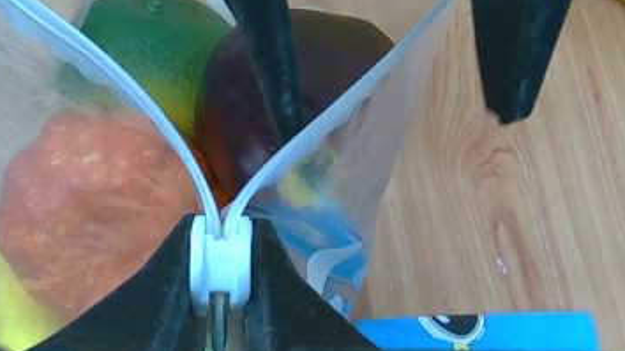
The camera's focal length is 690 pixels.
left/right shift for the green fruit at (163, 36): 2.7 cm to the left.
TCP approach distance the green fruit at (163, 36): 10.7 cm.
